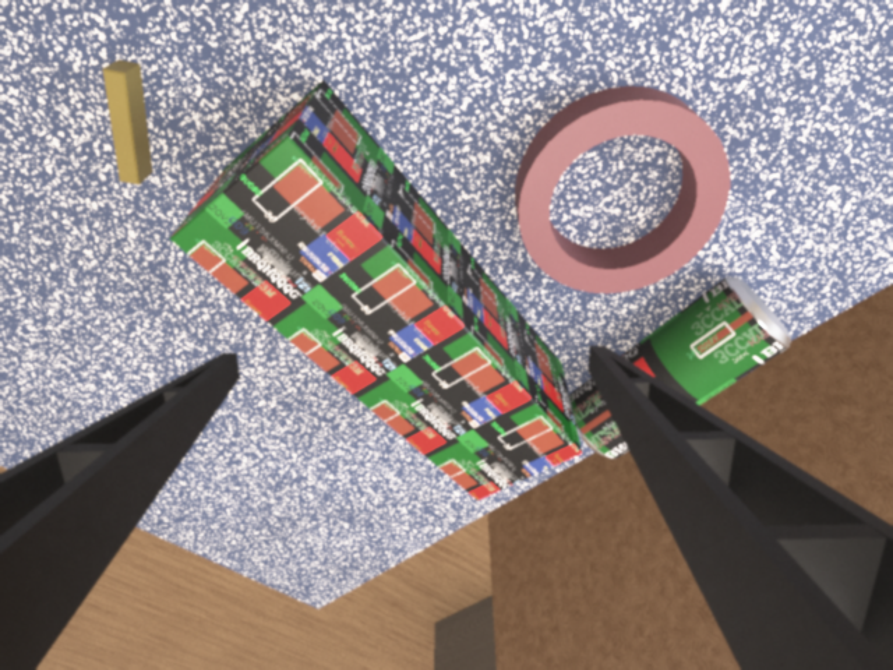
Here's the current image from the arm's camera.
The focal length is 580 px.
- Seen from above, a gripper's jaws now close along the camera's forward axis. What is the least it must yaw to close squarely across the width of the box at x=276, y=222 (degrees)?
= 53
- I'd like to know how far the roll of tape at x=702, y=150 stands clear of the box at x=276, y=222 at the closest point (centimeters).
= 3
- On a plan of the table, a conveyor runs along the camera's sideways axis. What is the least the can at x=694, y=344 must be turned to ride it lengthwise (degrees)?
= 50
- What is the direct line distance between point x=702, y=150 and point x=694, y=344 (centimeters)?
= 11
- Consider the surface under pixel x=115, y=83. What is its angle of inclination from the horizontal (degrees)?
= 0
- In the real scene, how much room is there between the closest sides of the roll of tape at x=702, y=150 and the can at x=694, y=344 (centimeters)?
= 3
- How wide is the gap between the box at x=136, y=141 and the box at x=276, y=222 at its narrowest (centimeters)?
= 4
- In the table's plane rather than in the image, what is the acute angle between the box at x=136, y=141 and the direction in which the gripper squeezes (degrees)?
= 78
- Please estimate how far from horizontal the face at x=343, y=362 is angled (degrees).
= 0
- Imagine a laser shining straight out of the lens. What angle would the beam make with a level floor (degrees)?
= 52
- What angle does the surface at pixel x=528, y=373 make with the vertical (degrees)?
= 0
